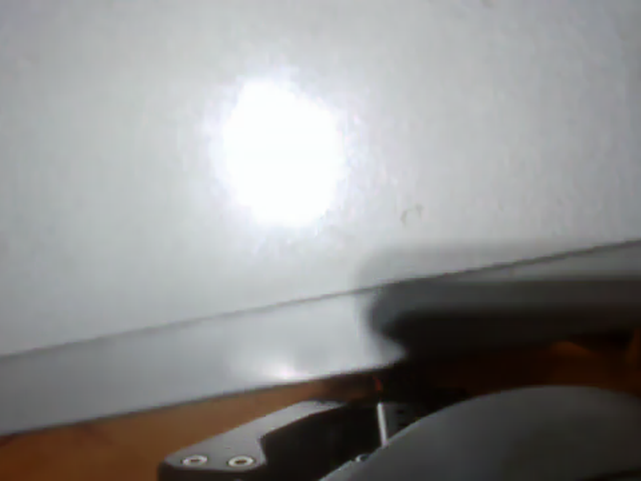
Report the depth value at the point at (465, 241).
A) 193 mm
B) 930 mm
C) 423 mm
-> A
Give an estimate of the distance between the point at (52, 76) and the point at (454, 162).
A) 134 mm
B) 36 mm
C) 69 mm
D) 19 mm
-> A
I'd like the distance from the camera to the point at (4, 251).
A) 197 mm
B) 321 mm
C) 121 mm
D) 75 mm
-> A
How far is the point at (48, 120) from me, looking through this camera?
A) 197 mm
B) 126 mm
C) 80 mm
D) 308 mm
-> A
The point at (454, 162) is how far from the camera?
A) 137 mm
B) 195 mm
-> B
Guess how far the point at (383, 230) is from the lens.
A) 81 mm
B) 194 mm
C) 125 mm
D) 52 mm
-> B
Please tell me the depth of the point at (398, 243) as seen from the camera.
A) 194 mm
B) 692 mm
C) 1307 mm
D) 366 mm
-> A
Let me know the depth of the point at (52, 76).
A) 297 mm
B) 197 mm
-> B
